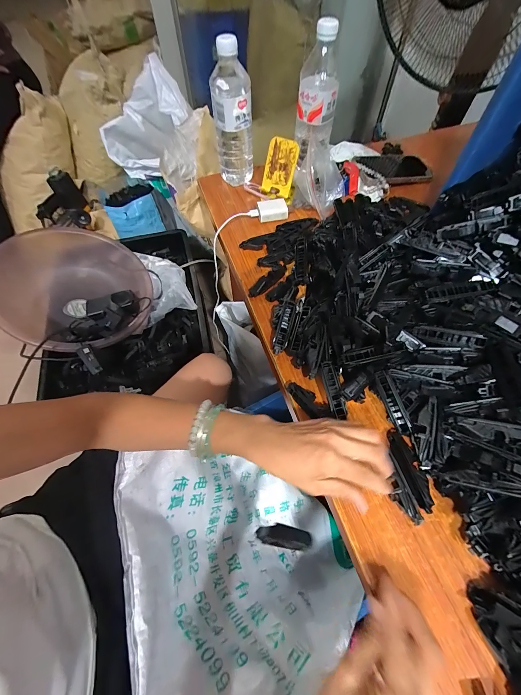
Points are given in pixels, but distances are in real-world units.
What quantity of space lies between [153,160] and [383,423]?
3.034 ft

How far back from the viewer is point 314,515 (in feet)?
2.129

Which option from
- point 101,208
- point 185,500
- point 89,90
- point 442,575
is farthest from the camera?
point 101,208

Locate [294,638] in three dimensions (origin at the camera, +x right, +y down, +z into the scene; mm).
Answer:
(50, 436, 432)

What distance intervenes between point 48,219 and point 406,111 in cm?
148.7

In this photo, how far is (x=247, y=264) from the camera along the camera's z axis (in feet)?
1.654

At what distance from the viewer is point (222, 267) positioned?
3.790 feet

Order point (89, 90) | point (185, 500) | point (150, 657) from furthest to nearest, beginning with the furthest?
point (89, 90) > point (185, 500) > point (150, 657)

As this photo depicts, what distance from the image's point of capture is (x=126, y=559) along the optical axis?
1.089ft

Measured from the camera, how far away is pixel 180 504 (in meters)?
0.441

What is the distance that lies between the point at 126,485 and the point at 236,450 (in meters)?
0.177

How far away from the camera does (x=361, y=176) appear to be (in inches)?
22.22

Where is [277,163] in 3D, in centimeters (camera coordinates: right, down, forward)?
(3.1, -33.9, 53.0)

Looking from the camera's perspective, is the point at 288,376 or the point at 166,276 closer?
the point at 288,376

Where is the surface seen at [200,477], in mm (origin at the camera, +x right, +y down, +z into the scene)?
(-97, 208, 463)

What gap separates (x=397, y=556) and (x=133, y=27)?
71.88 inches

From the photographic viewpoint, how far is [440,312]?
34.0 cm

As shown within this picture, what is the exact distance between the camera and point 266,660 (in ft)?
1.285

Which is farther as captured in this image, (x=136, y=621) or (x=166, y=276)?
(x=166, y=276)

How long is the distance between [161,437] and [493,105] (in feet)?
1.694

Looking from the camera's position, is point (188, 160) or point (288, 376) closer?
point (288, 376)

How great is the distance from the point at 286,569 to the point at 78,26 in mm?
2128

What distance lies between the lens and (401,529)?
29.4 cm
